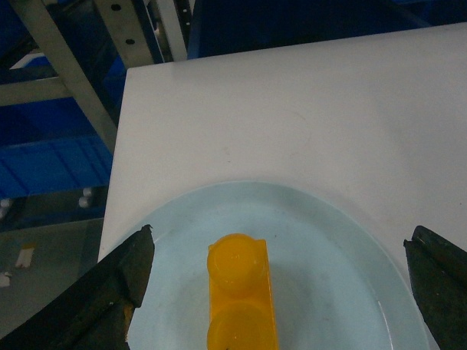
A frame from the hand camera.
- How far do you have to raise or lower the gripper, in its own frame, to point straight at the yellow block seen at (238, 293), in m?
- Down: 0.044 m.
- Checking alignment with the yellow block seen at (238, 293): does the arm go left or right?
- Left.
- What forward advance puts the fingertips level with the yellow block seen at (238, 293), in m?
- About 0.015 m.
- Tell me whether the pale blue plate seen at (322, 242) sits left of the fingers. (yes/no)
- No.
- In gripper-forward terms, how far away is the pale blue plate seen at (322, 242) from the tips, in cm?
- About 7.3 cm.
